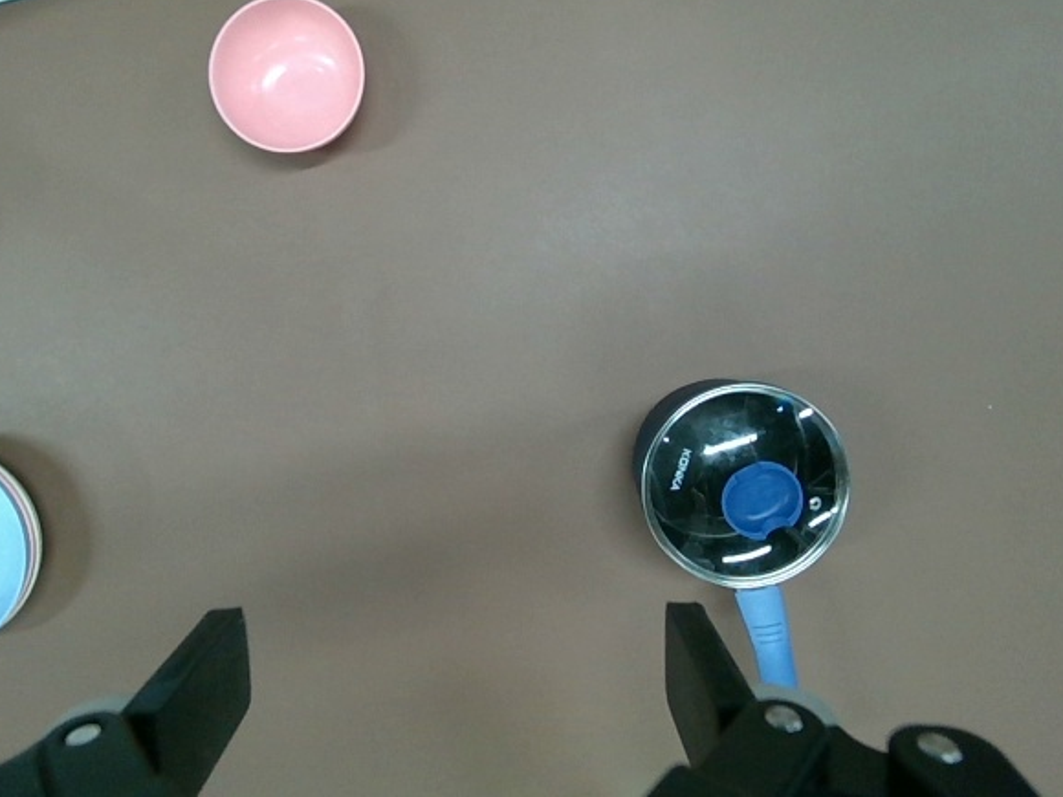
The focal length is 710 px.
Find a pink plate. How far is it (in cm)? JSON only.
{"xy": [286, 72], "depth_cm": 64.5}
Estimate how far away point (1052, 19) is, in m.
0.621
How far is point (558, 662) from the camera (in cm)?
68.2
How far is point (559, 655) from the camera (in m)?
0.682
